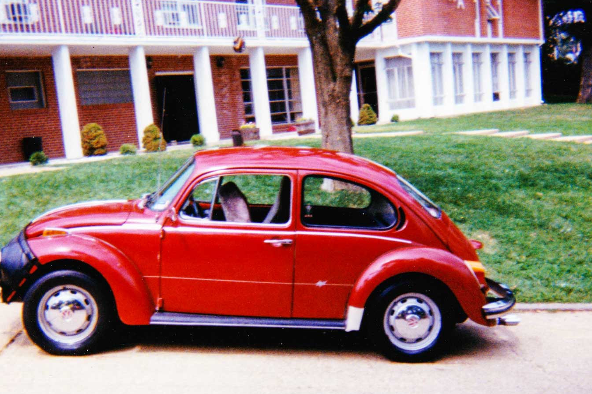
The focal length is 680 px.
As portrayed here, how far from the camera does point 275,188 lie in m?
5.74

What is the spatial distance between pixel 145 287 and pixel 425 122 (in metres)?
20.9

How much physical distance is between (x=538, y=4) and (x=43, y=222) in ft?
119

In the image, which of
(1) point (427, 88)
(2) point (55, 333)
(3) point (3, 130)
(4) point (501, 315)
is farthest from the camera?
(1) point (427, 88)

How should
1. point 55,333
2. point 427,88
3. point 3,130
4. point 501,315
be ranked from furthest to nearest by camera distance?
point 427,88 > point 3,130 > point 501,315 > point 55,333

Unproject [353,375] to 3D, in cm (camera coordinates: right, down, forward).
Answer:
(43, 133, 504)

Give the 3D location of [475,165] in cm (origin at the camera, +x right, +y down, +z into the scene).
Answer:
(311, -54, 1179)

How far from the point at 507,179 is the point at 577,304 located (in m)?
4.12

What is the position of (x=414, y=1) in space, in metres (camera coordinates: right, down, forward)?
(5.00, -8.26, 29.02)

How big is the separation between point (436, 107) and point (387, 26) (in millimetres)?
4118

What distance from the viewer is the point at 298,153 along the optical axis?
572cm

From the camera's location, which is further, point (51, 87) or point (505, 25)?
point (505, 25)

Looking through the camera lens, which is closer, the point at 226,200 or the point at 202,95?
the point at 226,200

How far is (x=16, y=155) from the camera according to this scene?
63.1 feet

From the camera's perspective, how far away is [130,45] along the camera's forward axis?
65.5 feet

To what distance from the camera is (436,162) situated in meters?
12.1

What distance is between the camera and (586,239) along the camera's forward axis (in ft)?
28.1

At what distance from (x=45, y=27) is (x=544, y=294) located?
611 inches

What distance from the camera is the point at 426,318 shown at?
5.28 m

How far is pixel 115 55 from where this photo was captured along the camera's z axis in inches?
850

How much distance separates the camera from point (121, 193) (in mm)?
10557

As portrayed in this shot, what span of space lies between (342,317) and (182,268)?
4.27 ft

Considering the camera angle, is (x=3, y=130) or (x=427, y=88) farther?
(x=427, y=88)
